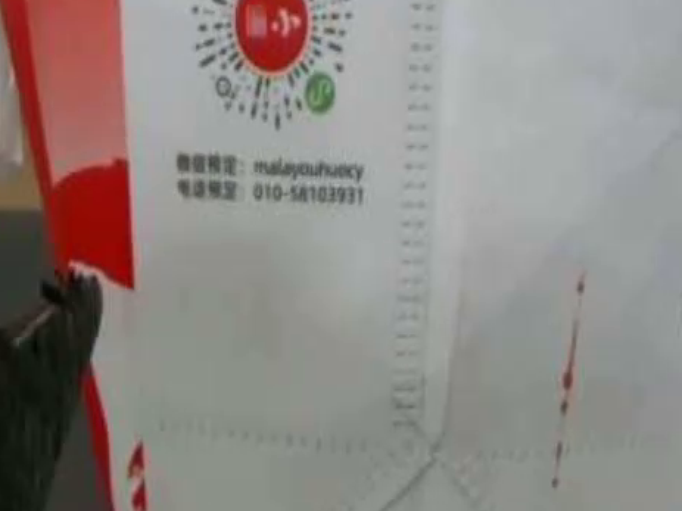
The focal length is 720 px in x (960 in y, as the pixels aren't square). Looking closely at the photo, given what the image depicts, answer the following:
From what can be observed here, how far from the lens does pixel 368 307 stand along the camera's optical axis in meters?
0.224

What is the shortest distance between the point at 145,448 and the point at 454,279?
0.368 ft

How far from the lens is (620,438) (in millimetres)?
239

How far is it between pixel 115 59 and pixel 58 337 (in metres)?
0.122

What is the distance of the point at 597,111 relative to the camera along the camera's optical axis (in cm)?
21.1

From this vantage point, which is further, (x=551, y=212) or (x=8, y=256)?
(x=8, y=256)

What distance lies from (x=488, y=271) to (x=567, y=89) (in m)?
0.046

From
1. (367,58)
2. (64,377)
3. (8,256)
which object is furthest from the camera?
(8,256)

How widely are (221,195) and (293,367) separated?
0.155 ft

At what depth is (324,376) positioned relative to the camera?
0.754ft

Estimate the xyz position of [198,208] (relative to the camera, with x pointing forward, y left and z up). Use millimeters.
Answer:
(220, 43, 10)

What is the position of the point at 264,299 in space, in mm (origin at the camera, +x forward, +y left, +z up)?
(225, 24, -11)

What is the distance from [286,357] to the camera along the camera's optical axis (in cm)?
22.9

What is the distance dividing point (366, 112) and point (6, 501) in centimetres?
14.3

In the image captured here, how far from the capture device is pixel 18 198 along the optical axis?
625mm

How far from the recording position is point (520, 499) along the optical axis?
0.790ft

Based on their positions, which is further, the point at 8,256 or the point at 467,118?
the point at 8,256

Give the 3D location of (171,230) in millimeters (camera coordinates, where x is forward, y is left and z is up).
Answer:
(222, 52, 5)

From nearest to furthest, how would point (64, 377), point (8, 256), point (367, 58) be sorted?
point (64, 377) → point (367, 58) → point (8, 256)

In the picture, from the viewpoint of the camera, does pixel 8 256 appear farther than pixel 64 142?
Yes

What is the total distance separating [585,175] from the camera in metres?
0.215

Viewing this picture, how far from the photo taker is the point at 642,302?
8.91 inches
